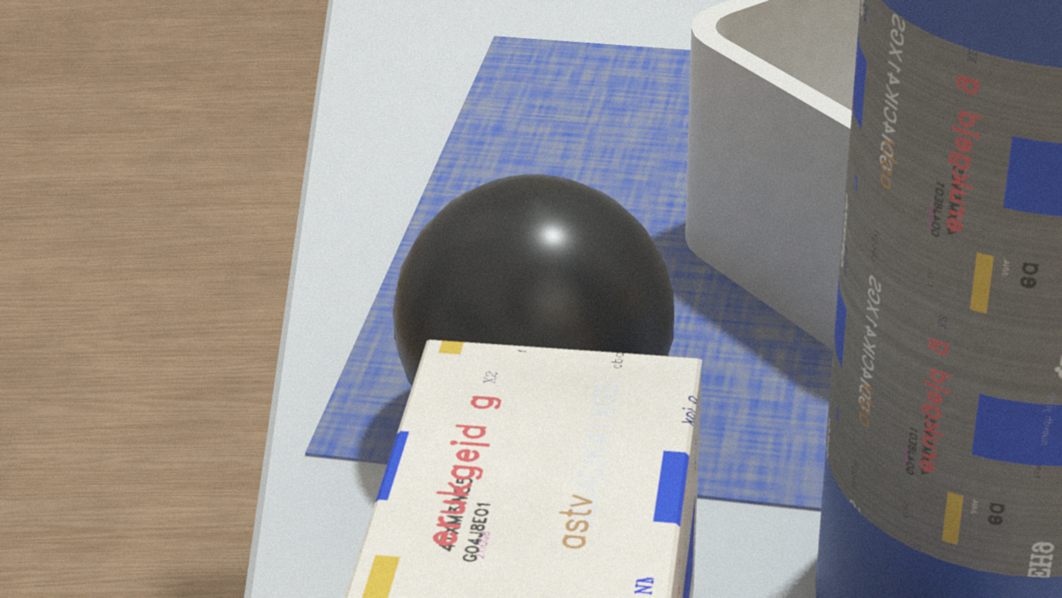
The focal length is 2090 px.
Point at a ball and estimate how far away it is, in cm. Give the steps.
Pixel: (534, 274)
Opposite edges: (396, 289), (661, 257)
Span in pixels = √((661 - 396)² + (289 - 257)²) = 267 px
True span ≈ 6.2 cm
Depth = focal length × true span / span in pixels = 2090 × 6.2 / 267 = 48.5 cm
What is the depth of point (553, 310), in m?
0.461
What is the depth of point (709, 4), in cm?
70.9
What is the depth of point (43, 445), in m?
1.582
